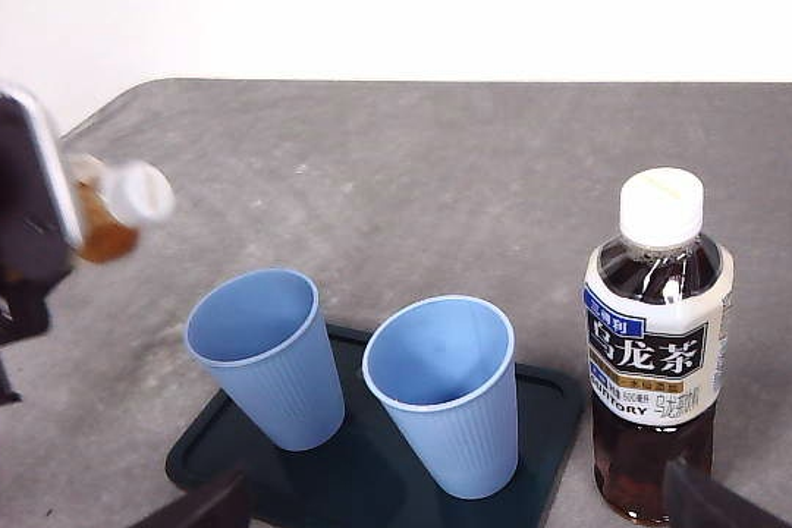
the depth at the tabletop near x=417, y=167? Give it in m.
about 0.679 m

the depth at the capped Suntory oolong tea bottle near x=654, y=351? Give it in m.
about 0.273 m

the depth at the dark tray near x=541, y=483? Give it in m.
about 0.401 m

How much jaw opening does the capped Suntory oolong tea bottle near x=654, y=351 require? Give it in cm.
about 5.8 cm

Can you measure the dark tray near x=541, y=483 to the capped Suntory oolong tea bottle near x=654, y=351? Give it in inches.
about 6.2 in

